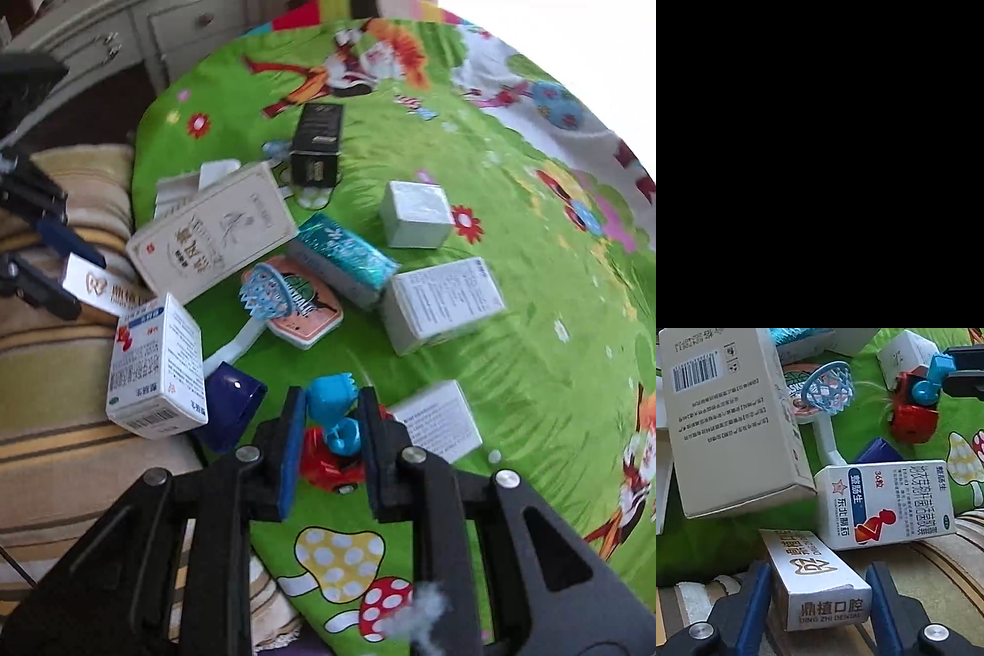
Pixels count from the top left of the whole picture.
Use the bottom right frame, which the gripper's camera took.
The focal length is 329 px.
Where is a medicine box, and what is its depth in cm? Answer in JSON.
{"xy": [886, 503], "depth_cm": 15.7}
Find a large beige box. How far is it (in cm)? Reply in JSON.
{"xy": [731, 408], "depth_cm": 12.9}
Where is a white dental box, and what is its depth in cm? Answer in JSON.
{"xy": [816, 584], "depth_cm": 10.8}
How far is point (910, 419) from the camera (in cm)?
24.3
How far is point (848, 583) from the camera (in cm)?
10.8
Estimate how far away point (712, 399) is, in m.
0.131
